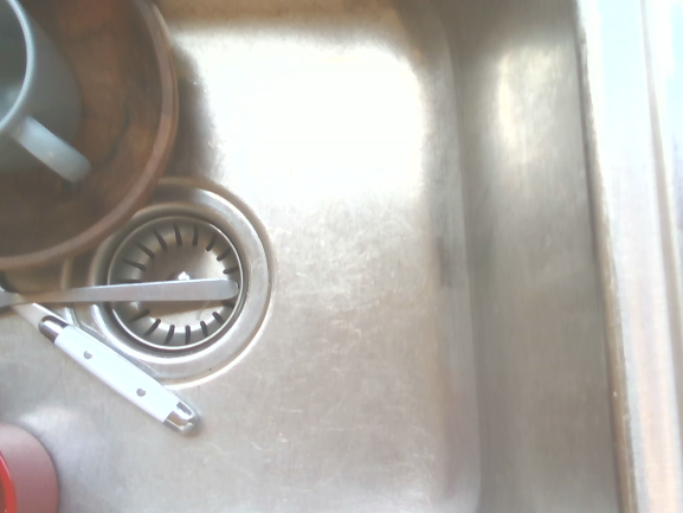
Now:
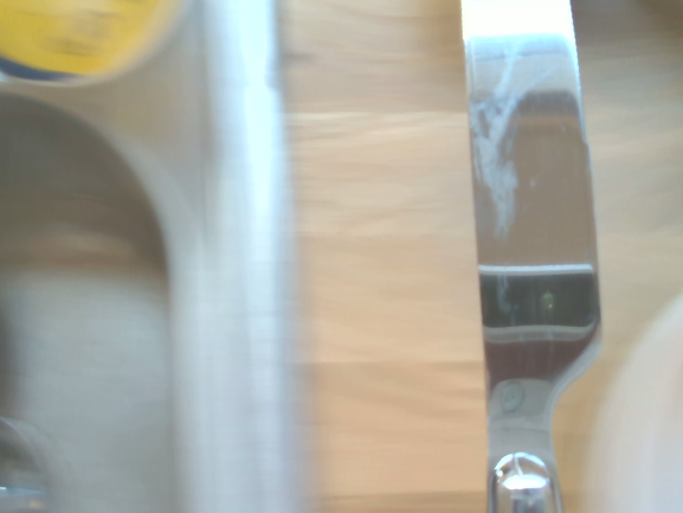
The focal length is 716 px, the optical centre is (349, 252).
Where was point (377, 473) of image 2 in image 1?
out of view
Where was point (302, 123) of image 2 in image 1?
out of view
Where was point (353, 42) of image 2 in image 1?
out of view
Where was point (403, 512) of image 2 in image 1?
out of view
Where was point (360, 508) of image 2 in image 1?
out of view
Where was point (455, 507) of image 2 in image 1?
out of view
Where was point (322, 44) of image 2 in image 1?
out of view
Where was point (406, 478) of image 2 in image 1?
out of view
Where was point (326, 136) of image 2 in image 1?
out of view
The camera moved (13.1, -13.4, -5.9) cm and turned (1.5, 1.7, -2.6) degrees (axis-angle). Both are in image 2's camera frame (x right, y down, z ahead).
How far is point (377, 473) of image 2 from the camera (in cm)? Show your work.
Same point in image 1: out of view, so can't triangulate
Depth by eye ≈ 27.5 cm
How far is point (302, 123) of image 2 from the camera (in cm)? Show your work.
Same point in image 1: out of view, so can't triangulate
Depth by eye ≈ 29.6 cm
